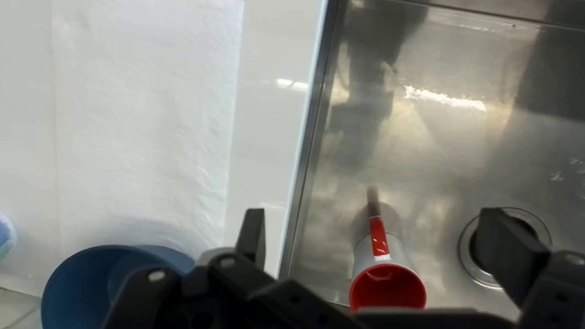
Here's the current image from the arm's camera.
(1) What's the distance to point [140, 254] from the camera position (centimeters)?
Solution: 40.8cm
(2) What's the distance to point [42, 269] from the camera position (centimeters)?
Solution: 43.8cm
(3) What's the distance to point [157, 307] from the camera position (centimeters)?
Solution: 9.6cm
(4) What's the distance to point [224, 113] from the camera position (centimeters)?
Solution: 36.8cm
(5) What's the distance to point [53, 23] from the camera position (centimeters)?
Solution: 37.2cm
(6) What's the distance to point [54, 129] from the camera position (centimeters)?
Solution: 39.6cm
